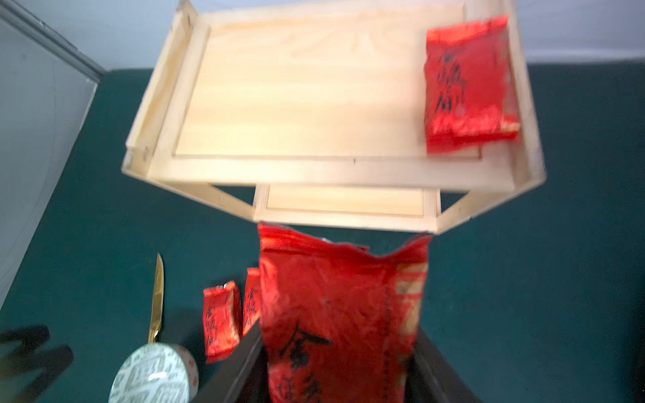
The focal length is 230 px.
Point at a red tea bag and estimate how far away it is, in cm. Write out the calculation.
Location: (222, 307)
Edge pixels: (203, 323), (241, 321)
Apparent size = sqrt((241 - 203)^2 + (323 - 321)^2) = 38 px
True size: about 5.5 cm
Depth = focal length * true size / apparent size = 230 * 5.5 / 38 = 33.3 cm
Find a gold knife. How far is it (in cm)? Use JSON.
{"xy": [158, 296], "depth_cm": 38.9}
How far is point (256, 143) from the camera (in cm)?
19.5
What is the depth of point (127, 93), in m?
0.553
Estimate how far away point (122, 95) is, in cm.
55.3
